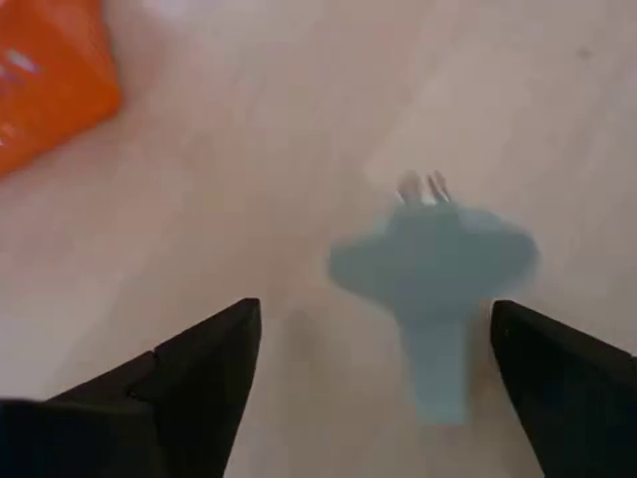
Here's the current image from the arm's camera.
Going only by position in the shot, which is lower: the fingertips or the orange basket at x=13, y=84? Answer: the fingertips
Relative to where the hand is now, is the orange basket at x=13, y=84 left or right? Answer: left
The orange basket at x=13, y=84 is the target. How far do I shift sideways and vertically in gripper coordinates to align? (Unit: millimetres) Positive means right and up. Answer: -110, 57
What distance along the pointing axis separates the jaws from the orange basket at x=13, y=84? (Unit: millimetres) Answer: 44
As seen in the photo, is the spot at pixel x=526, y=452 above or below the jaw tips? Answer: below
